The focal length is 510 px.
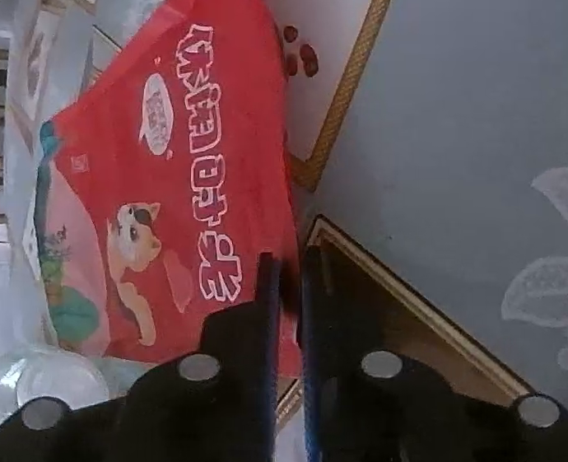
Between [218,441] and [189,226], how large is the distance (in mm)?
95

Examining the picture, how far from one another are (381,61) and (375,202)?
0.099 feet

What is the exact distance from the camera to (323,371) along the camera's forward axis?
8.1 cm

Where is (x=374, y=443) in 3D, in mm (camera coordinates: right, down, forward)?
(13, 33, 72)

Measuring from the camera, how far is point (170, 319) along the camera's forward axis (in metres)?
0.172

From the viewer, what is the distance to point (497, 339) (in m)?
0.085

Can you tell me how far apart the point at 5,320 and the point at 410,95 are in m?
1.958

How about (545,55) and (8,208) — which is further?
(8,208)

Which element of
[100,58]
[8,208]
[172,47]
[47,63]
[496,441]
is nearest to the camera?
[496,441]

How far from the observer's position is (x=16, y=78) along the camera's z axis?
1.360ft

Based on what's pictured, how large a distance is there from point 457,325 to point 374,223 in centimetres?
2.8

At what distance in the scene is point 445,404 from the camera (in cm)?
7.0

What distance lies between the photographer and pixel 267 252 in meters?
0.125

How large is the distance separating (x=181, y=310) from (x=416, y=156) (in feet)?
0.328

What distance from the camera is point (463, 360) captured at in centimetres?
9.0

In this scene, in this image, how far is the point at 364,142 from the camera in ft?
0.353

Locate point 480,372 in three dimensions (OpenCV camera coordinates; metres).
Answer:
(0.036, 0.027, 0.087)

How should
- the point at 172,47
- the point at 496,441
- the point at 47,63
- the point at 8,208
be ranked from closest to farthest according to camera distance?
the point at 496,441 < the point at 172,47 < the point at 47,63 < the point at 8,208

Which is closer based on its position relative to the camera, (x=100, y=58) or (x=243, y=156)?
(x=243, y=156)

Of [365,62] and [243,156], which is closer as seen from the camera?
[365,62]

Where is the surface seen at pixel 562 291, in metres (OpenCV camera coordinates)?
(0.046, 0.012, 0.075)

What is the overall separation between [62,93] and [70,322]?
14.7cm

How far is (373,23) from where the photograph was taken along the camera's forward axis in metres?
0.103
